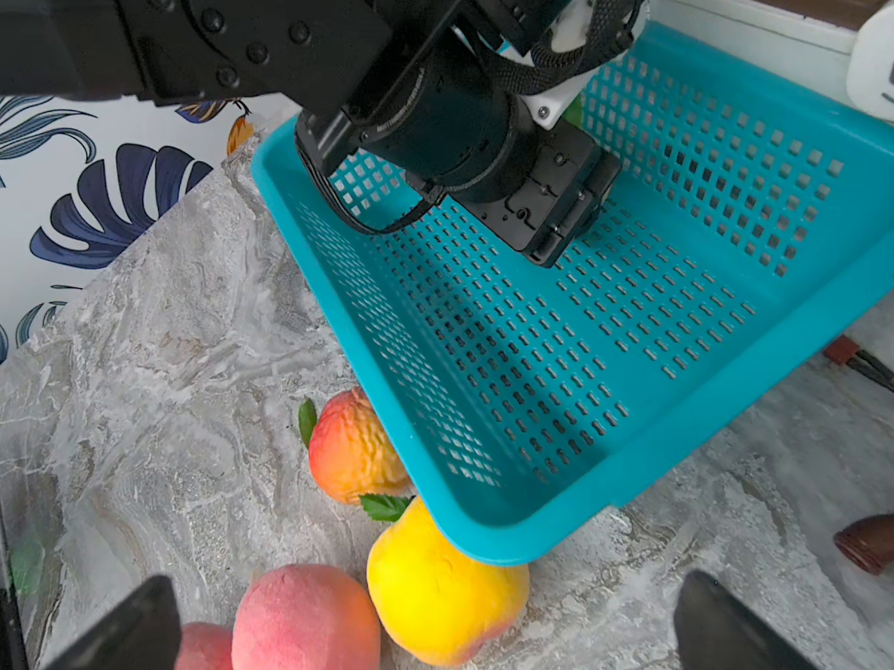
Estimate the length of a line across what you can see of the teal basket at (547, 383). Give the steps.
True size ≈ 26.6 cm
Opposite edges: (355, 371), (848, 108)
Apparent size = √((848 − 355)² + (371 − 108)²) = 559 px
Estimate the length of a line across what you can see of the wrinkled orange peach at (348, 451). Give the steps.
True size ≈ 5.4 cm
Opposite edges: (325, 408), (370, 493)
Apparent size = √((370 − 325)² + (493 − 408)²) = 96 px
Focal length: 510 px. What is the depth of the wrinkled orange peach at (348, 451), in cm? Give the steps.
Distance from the camera = focal length × true size / apparent size = 510 × 5.4 / 96 = 28.7 cm
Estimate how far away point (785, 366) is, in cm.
19.7
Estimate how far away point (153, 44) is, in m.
0.154
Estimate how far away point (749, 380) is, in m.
0.198
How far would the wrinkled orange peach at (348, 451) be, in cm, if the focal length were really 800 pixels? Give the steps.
Distance from the camera = focal length × true size / apparent size = 800 × 5.4 / 96 = 45.0 cm
